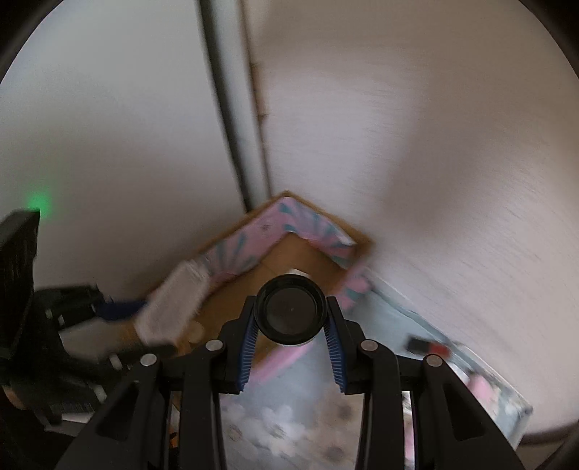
> How much farther away does the surface at column 250, row 244 sit than the surface at column 327, row 123 (millimetres)? Reply in plain English.
The surface at column 250, row 244 is farther by 130 mm.
> Estimate the distance that separates the surface at column 250, row 244 and the round black-capped jar at column 291, row 307. In millimetres, please. Reply in plain English.
253 mm
> Work out how far the surface at column 317, row 393 is from the camera's viewpoint. In millimetres, please. Reply in plain English.
It's 263 mm away.
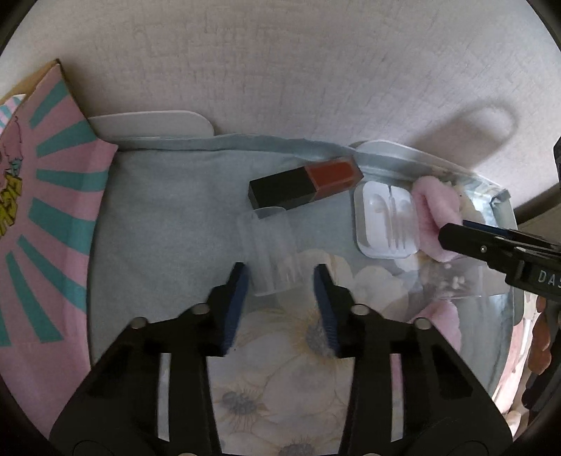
> Estimate the distance that separates the surface at column 350, row 113 and the lipstick at column 305, row 182. In millimetres, please. Reply in plain English.
59 mm
> Work out how far the lipstick at column 305, row 182 is from the camera's viewpoint. In millimetres, please. Reply in plain English.
It's 137 mm away.
